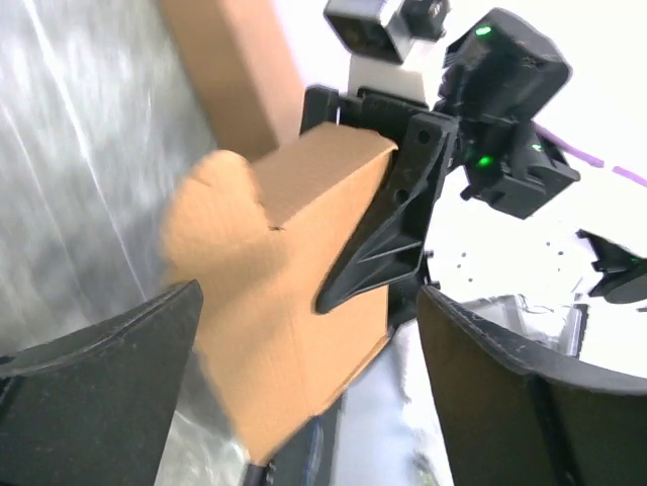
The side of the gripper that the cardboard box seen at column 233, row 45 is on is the left.
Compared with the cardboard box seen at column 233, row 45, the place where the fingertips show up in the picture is lower.
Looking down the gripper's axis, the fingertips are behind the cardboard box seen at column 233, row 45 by 30 centimeters.
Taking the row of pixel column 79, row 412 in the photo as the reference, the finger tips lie above it.
